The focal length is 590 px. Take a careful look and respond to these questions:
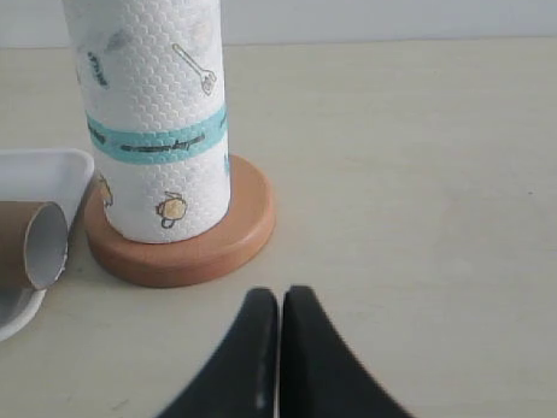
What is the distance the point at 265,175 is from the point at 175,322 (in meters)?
0.155

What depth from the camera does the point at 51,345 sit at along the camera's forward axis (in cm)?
33.9

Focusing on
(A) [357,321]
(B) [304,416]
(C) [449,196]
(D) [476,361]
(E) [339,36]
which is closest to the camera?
(B) [304,416]

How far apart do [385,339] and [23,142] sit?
0.352 m

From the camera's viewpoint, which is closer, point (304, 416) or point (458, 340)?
point (304, 416)

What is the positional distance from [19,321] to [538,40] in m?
0.588

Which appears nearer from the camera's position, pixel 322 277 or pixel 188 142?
pixel 188 142

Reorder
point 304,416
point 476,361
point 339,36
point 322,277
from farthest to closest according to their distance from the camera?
point 339,36 > point 322,277 > point 476,361 > point 304,416

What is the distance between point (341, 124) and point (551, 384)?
28.0 centimetres

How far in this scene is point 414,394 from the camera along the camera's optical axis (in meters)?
0.306

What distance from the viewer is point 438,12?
2.073 feet

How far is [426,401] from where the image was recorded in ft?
0.994

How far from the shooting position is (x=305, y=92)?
0.569 meters

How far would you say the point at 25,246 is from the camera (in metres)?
0.329

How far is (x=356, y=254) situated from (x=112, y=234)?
0.511 feet

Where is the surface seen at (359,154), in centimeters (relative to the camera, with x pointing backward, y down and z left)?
(-48.1, -4.4, -6.6)

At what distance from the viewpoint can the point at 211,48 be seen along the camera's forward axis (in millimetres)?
304

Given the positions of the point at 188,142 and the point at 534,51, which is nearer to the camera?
the point at 188,142

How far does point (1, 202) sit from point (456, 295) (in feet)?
0.889

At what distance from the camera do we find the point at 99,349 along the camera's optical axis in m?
0.334

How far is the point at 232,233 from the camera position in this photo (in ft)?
1.235

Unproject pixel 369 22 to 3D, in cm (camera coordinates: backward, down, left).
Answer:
(-64.1, -20.5, -10.0)

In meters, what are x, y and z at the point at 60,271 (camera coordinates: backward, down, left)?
(-0.369, 0.038, 0.133)
